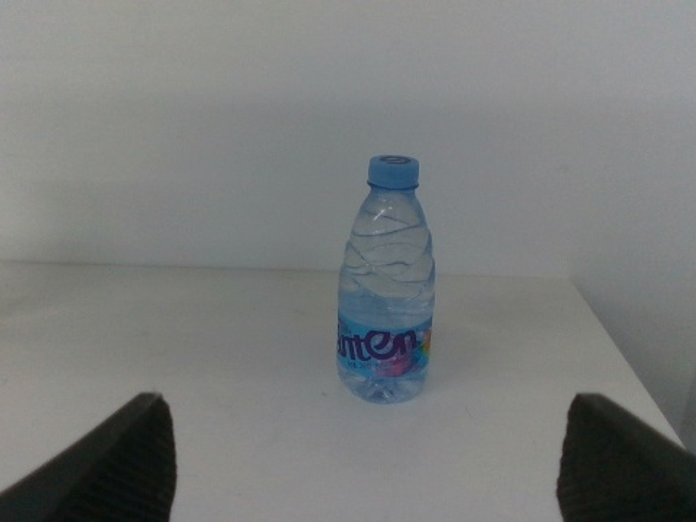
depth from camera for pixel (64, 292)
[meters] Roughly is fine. Somewhere near 0.61 meters.
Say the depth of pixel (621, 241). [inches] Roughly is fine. Roughly 26 inches.
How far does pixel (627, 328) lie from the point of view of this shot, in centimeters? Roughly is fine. It's about 70 centimeters away.
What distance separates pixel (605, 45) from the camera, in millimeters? Approximately 588 millimeters.
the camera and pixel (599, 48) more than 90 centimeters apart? No
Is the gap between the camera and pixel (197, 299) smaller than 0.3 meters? No
